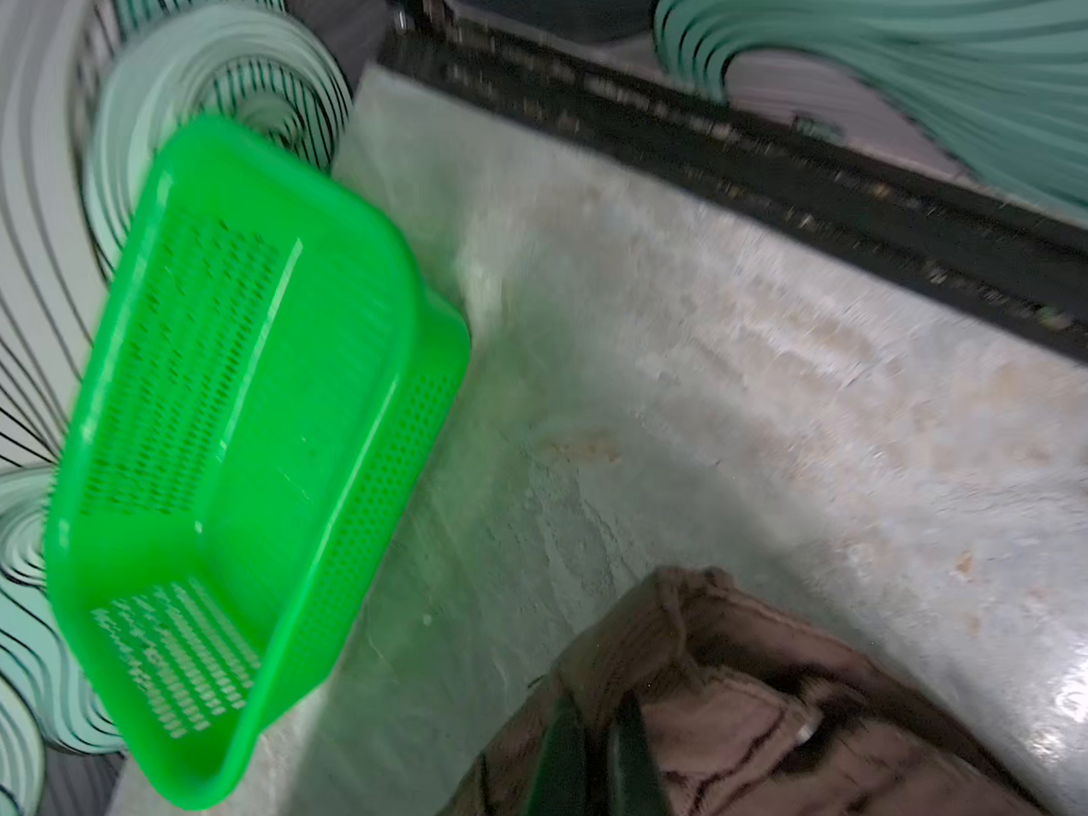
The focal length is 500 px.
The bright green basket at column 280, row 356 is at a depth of 41.3 centimetres.
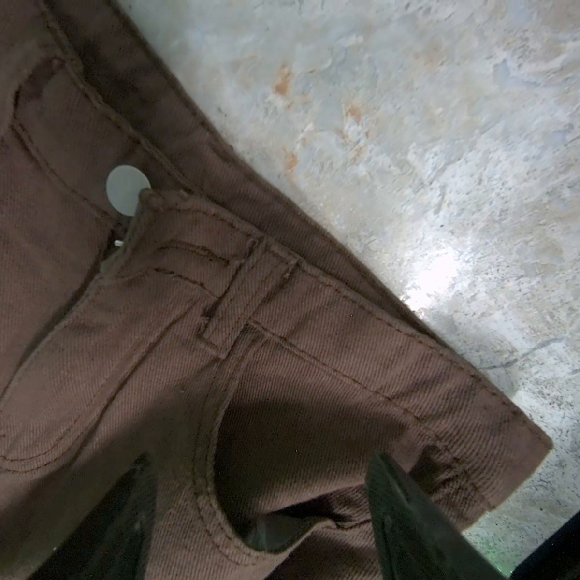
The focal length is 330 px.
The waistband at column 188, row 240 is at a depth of 13.1 centimetres.
